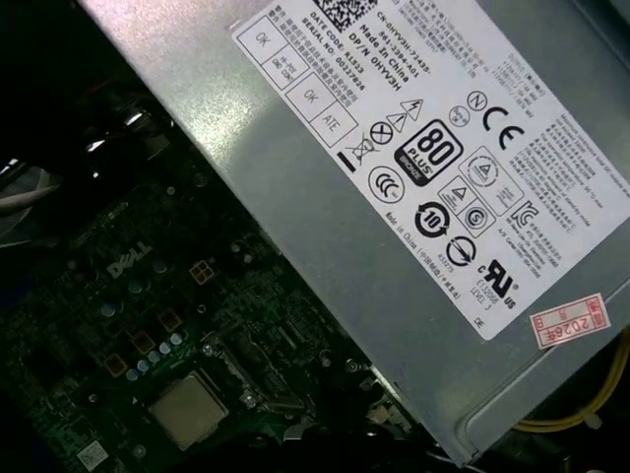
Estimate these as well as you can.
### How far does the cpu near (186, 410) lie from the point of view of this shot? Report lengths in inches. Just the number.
8.1

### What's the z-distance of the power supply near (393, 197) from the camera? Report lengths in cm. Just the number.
7.5

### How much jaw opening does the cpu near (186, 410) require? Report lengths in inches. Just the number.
1.3

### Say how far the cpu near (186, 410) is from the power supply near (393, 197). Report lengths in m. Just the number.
0.183

